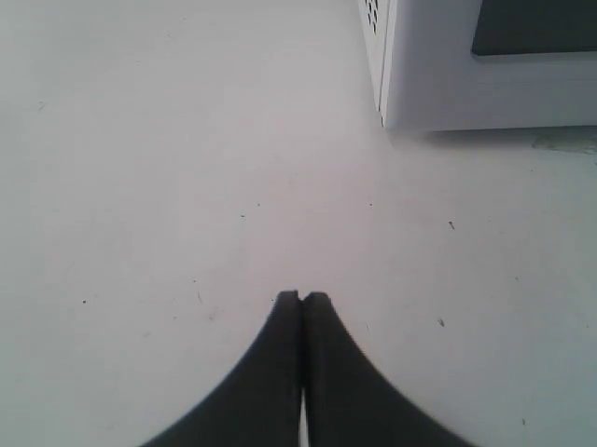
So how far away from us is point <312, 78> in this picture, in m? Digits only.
0.453
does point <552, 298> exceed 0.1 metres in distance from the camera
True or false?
True.
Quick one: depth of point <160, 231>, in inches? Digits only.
12.2
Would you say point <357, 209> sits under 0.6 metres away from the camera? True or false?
True.
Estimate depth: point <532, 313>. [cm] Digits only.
25.3
